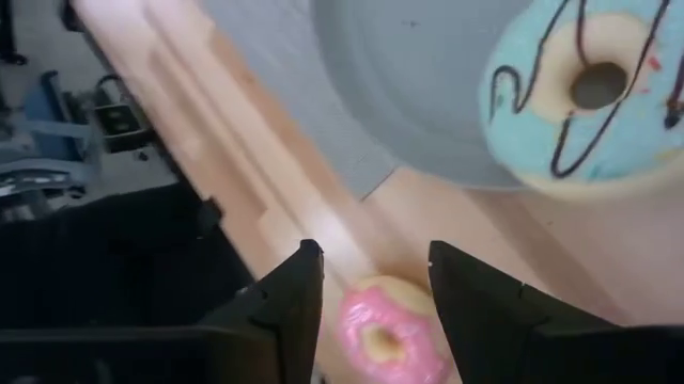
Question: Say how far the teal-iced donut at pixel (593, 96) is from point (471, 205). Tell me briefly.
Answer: It comes to 9.2 cm.

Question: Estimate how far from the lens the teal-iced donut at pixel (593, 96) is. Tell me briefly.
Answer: Depth: 11.7 cm.

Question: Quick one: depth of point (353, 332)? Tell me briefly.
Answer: About 25.1 cm.

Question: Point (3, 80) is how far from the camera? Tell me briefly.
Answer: Point (3, 80) sits about 256.8 cm away.

